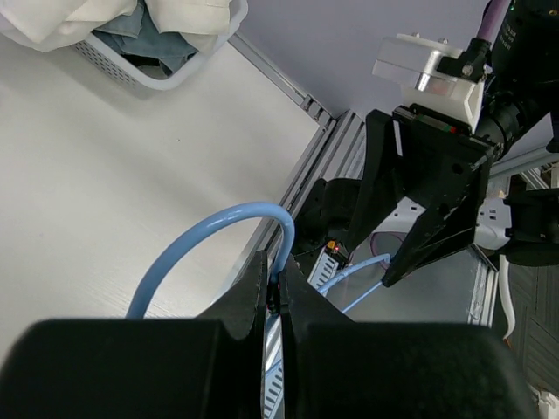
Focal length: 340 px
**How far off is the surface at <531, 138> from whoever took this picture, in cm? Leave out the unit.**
63.1

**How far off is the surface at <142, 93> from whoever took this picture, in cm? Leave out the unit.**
53.7

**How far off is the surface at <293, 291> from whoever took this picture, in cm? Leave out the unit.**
9.4

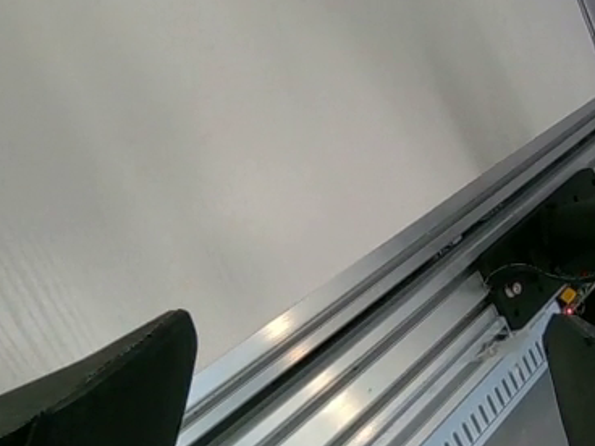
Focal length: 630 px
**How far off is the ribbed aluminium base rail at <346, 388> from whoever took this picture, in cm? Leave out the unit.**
40.0

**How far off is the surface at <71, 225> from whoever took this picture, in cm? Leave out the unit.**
32.9

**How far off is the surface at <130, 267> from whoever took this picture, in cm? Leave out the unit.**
34.1

